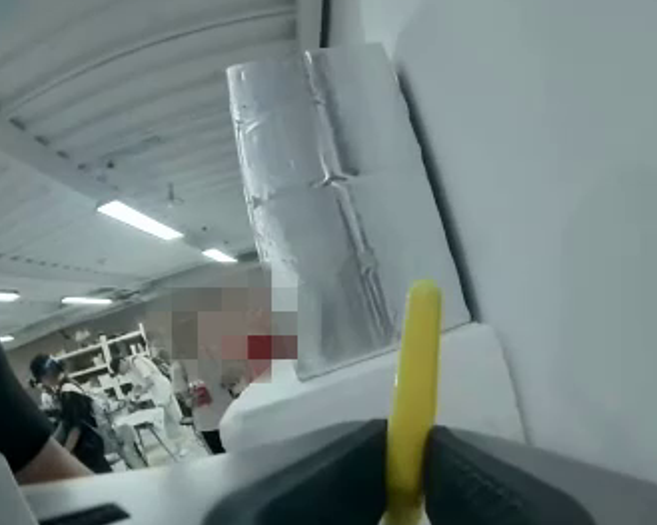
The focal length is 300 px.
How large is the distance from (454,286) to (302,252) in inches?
11.70

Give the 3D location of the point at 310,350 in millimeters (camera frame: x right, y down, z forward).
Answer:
(-35, 155, 535)

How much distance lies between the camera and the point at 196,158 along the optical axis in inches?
105.94

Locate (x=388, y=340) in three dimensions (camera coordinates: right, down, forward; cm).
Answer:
(10.7, 14.4, 53.7)

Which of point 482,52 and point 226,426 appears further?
point 226,426

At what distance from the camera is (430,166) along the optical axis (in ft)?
1.990

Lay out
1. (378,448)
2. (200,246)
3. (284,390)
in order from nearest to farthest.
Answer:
(378,448) < (284,390) < (200,246)

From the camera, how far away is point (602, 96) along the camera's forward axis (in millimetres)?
196

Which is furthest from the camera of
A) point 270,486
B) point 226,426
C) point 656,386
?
point 226,426

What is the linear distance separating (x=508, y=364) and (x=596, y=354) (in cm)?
21.0

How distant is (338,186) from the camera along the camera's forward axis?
0.578 metres

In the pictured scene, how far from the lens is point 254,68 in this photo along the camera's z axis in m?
0.618

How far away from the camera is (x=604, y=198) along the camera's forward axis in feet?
0.735

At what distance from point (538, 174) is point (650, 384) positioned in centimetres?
28.9

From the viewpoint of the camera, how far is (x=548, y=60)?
0.249 m

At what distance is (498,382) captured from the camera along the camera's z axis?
44.7cm

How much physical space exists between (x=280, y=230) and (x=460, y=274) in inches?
14.42

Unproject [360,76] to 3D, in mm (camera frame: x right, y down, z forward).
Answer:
(52, -408, 613)

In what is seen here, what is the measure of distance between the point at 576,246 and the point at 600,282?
0.052 m

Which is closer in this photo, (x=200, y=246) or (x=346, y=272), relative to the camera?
(x=346, y=272)

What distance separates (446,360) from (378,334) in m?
0.134

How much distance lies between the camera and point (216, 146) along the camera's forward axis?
8.535 feet
